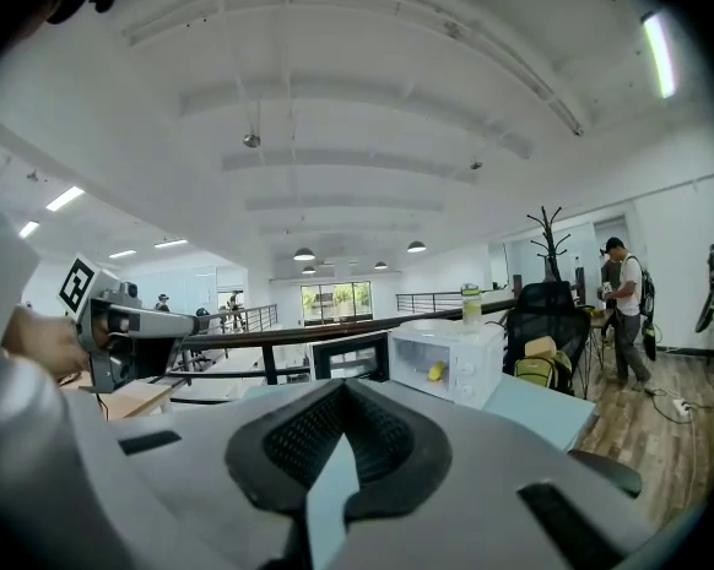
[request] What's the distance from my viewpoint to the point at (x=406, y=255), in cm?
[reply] 734.6cm
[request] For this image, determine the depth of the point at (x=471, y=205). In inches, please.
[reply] 169.4in
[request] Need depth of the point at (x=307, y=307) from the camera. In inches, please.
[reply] 269.1in
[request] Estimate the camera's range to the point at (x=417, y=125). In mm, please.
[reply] 2333mm
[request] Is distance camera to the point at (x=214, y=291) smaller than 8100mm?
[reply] yes
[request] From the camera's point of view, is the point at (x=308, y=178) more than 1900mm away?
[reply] yes
